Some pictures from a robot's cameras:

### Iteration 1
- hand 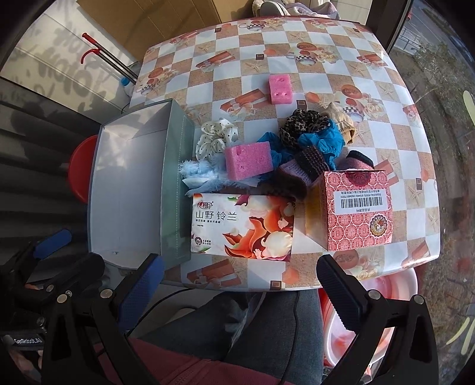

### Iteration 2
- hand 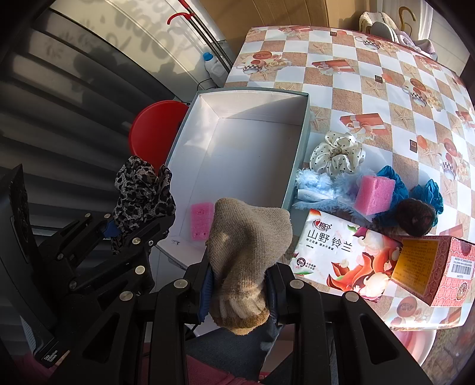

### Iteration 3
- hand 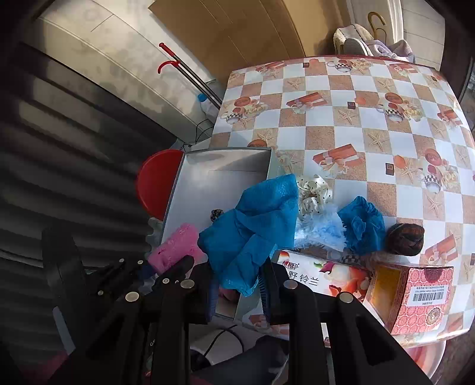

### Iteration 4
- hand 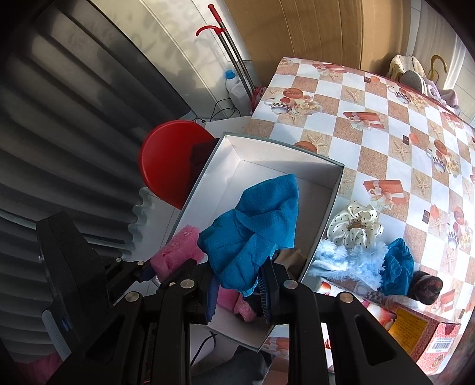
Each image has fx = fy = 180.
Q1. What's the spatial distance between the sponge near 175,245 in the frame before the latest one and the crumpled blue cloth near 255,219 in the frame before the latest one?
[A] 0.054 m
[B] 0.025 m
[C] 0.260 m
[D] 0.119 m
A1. [D] 0.119 m

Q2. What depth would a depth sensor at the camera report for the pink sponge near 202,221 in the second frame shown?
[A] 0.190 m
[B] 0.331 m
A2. [B] 0.331 m

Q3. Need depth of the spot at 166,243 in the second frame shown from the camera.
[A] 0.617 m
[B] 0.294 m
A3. [B] 0.294 m

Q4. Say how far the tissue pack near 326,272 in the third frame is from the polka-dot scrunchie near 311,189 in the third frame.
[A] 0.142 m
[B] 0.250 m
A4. [A] 0.142 m

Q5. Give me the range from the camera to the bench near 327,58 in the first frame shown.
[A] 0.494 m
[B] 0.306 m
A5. [B] 0.306 m

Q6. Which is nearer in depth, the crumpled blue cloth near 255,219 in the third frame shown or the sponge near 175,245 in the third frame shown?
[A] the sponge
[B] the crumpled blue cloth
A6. [B] the crumpled blue cloth

